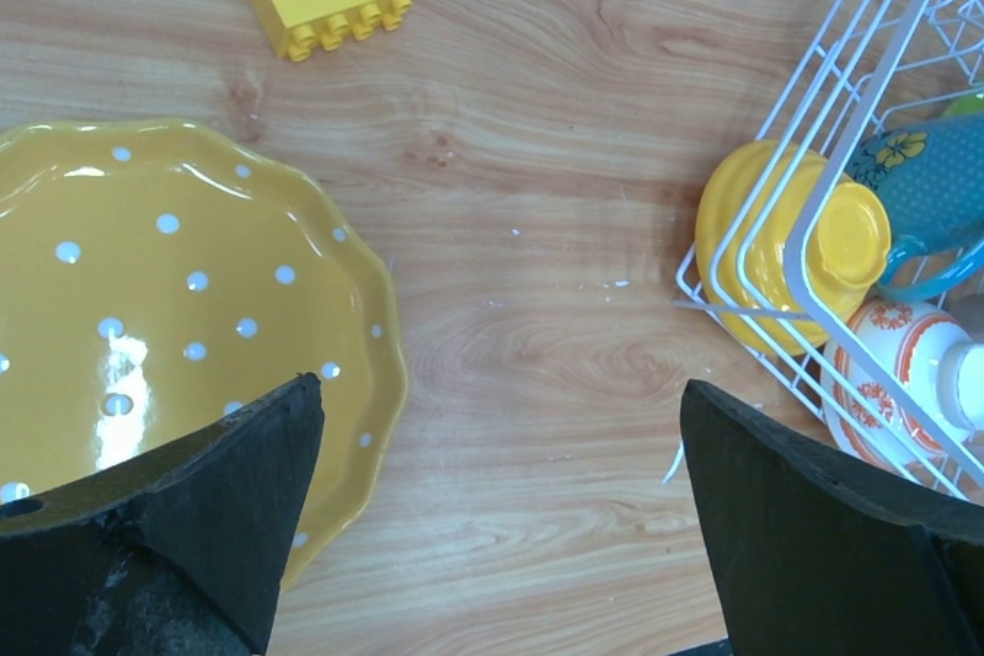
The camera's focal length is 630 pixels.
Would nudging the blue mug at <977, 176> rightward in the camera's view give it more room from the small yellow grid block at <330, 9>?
Yes
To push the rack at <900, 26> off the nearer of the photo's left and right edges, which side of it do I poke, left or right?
Left
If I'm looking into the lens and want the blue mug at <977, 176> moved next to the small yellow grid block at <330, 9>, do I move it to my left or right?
Right
